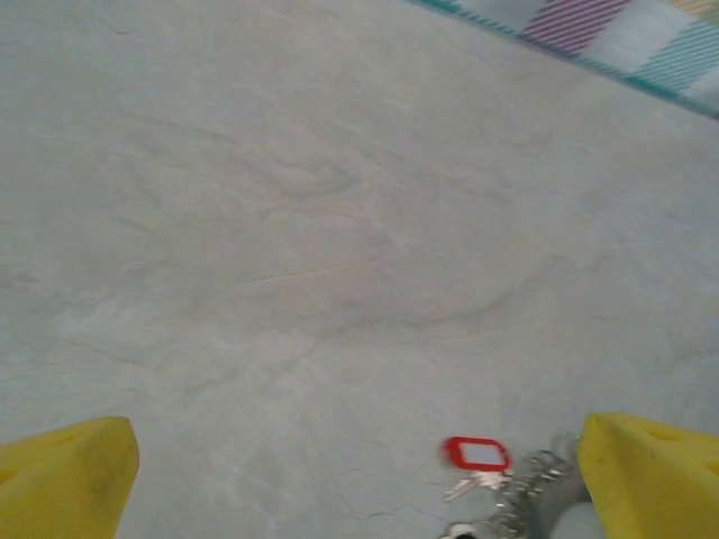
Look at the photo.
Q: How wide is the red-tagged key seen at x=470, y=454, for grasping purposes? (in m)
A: around 0.021 meters
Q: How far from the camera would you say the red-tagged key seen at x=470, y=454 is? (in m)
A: around 0.292 meters
